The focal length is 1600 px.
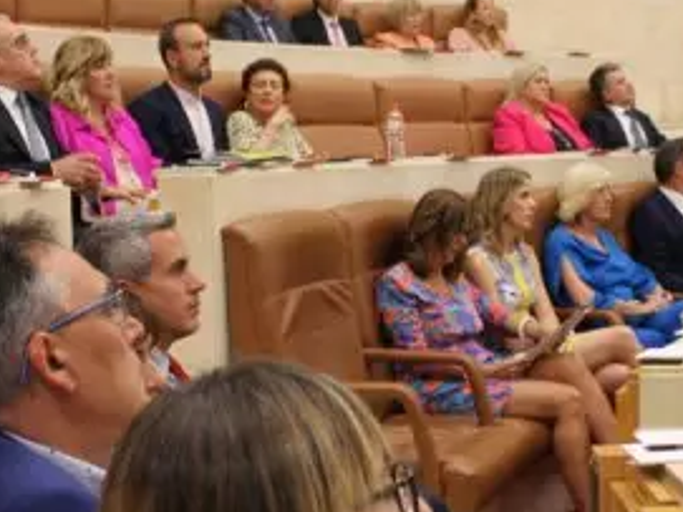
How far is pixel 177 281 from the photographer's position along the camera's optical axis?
248 cm

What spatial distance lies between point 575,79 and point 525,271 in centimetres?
266

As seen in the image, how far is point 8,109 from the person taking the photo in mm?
3480

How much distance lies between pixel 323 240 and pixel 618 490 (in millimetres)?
1634

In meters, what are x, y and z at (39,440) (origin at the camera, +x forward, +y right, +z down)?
(1.49, -0.28, 0.17)

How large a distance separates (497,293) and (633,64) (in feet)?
16.9

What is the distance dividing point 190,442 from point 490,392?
110 inches

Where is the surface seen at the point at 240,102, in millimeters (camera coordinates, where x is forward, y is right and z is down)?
(5048, -315, -481)

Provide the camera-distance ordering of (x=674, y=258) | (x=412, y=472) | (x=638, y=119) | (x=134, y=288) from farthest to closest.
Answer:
(x=638, y=119)
(x=674, y=258)
(x=134, y=288)
(x=412, y=472)

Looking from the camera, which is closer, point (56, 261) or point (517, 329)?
point (56, 261)

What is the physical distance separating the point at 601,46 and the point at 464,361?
577 centimetres

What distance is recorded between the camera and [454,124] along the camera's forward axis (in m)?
5.97

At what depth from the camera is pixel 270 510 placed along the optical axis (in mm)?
924

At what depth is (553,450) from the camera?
12.2ft

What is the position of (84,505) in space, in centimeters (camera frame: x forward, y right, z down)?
(125, -20, 19)

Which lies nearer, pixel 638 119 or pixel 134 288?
pixel 134 288

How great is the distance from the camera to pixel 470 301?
3957 millimetres

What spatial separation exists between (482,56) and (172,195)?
3.28m

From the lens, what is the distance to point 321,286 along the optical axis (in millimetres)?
3587

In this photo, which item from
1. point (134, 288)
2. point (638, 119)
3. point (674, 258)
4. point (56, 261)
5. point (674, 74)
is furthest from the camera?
point (674, 74)

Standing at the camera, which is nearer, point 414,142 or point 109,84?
point 109,84

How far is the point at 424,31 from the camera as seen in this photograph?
7.43 m

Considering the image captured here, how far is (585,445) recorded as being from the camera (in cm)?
372
